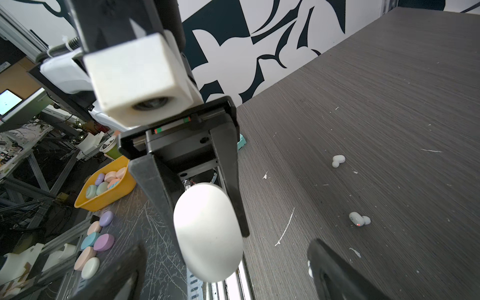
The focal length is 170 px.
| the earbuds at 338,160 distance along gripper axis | 232 millimetres. |
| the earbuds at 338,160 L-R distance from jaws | Right 225 millimetres. |
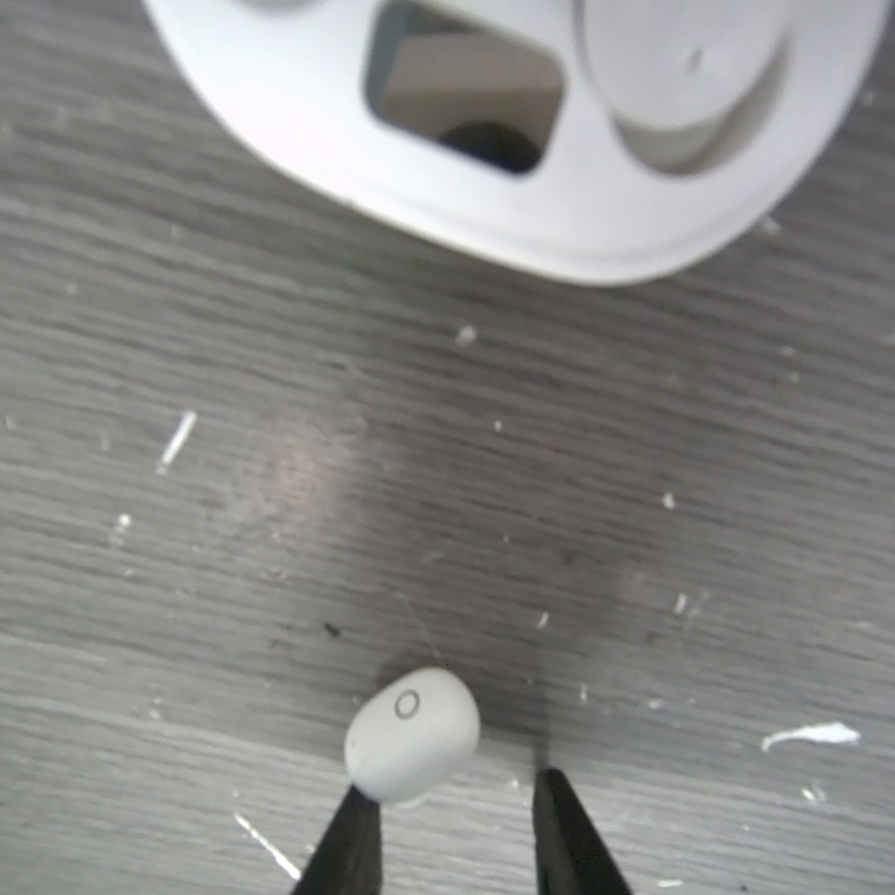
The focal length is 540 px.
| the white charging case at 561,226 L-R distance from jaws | Right 10 millimetres. |
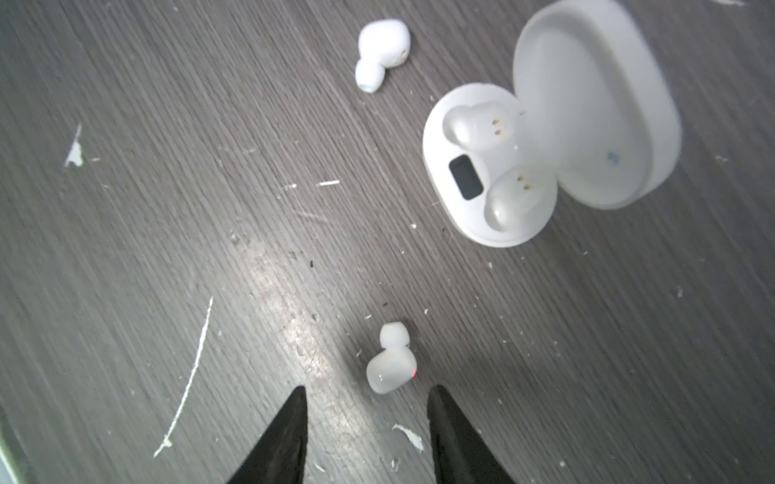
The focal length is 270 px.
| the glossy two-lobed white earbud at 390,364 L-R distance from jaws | Right 11 millimetres. |
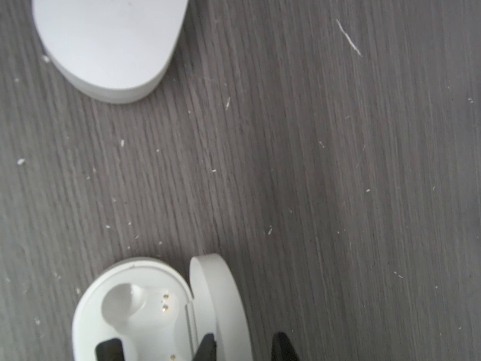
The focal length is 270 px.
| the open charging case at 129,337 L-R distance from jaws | Left 40 millimetres. |
